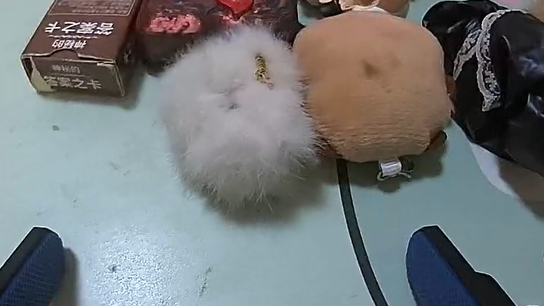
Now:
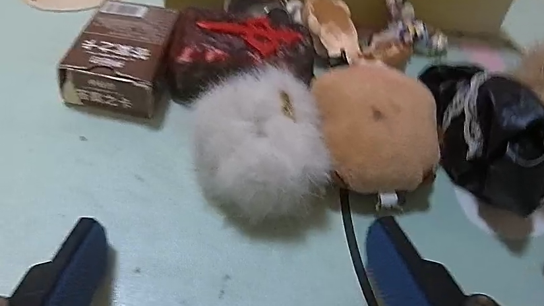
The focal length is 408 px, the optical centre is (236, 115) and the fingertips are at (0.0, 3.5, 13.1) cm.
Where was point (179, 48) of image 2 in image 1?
[145, 18]
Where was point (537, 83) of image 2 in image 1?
out of view
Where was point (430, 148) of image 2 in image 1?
[438, 104]
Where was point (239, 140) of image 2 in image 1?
[207, 117]
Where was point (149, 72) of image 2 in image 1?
[113, 49]
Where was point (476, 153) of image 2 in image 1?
[493, 105]
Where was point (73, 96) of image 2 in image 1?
[43, 84]
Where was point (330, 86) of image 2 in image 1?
[315, 42]
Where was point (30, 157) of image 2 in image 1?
[4, 154]
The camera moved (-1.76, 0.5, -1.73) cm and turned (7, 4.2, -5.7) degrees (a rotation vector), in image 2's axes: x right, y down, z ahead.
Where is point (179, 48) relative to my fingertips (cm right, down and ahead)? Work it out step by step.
Same point in image 1: (145, 18)
Lens distortion: small
Corrected for the turn = (145, 18) rotated by (-7, -4.2, 5.7) degrees = (123, 58)
Parallax in x = 123 − 179 = -56 px
Pixels from centre = 123 − 236 = -113 px
Depth = (focal length × move right − pixels from centre × move ahead) ÷ parallax = (408 × (-1.76) − (-113) × (-1.73)) ÷ (-56) = (-718.08 − 195.49) ÷ (-56) = -913.57 ÷ (-56) = 16.3 cm
Right of the camera = (x − centre x) × depth ÷ focal length = (179 − 236) × 16.3 ÷ 408 = -2.3 cm
Down from the camera = (y − centre y) × depth ÷ focal length = (48 − 115) × 16.3 ÷ 408 = -2.7 cm
Offset = (right, down, depth) − fingertips = (-2.3, -2.7, 16.3) − (0.0, 3.5, 13.1) = (-2.3, -6.2, 3.2) cm
Between the fingers? no
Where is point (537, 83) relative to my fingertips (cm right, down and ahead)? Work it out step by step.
Same point in image 1: out of view, so can't triangulate
Estimated depth ≈ 14.0 cm
Right of the camera ≈ 13.0 cm
Down from the camera ≈ -1.4 cm
Offset = (right, down, depth) − fingertips = (13.0, -1.4, 14.0) − (0.0, 3.5, 13.1) = (13.0, -4.9, 0.9) cm
Between the fingers? no
